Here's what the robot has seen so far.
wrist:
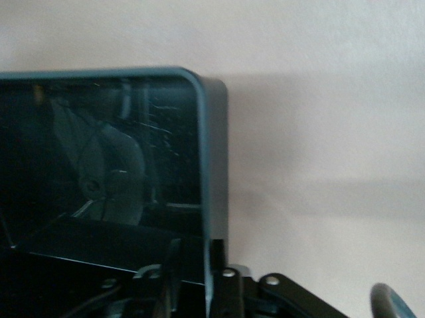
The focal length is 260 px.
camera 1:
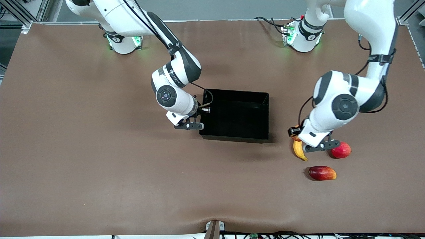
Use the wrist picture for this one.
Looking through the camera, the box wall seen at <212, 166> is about 13.9cm away.
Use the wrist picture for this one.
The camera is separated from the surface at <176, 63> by 21.0cm.
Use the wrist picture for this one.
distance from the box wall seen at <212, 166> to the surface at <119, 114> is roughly 12.2cm
